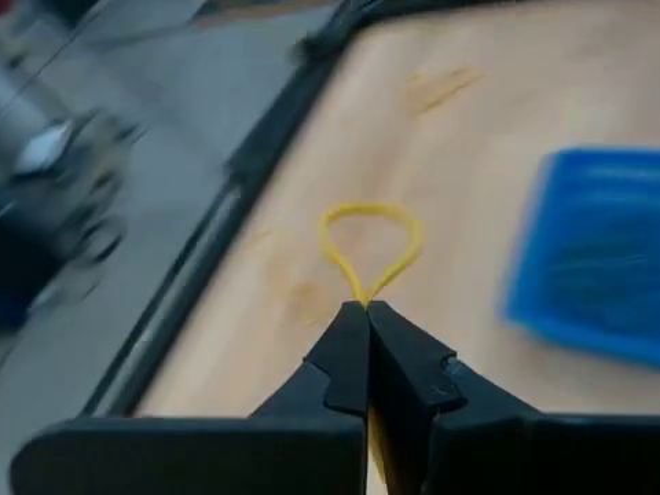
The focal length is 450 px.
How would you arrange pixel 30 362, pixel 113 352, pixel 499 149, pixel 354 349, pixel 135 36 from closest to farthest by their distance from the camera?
pixel 354 349, pixel 499 149, pixel 113 352, pixel 30 362, pixel 135 36

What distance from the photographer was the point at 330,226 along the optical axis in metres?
0.482

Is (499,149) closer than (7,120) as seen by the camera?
Yes

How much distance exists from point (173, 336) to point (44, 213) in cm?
271.1

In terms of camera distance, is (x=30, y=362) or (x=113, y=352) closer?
(x=113, y=352)

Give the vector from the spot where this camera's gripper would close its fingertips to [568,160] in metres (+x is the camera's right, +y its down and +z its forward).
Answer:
(0.175, -0.087, 0.234)

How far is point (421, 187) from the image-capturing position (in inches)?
18.22

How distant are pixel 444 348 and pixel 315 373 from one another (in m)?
0.024

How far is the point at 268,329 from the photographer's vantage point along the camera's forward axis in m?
0.432

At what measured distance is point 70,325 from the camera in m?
1.985

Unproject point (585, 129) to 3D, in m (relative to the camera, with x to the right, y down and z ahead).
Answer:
(0.240, -0.111, 0.423)

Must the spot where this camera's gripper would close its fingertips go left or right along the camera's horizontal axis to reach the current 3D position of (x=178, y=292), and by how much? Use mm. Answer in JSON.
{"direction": "left", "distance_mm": 176}

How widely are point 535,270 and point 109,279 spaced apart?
83.13 inches

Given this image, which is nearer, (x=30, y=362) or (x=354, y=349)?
(x=354, y=349)

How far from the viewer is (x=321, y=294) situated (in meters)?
0.433

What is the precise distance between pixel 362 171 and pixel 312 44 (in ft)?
0.895

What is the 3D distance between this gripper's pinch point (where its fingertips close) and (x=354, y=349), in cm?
3.2

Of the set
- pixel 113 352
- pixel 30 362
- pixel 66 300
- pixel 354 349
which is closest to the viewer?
pixel 354 349

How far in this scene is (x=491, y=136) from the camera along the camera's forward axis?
0.464 metres

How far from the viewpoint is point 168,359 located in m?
0.459

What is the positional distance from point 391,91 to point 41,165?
311.4 centimetres

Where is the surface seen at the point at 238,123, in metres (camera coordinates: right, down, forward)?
(-0.496, -0.673, 2.407)

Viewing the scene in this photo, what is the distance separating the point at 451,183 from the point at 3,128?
3273mm

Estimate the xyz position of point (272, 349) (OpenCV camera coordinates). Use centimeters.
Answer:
(-5.4, 9.6, 41.7)

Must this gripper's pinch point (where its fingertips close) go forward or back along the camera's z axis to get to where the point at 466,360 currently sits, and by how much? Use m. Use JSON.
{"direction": "forward", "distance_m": 0.232}

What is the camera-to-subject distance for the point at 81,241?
7.787 ft

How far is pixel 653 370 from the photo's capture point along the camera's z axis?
291 millimetres
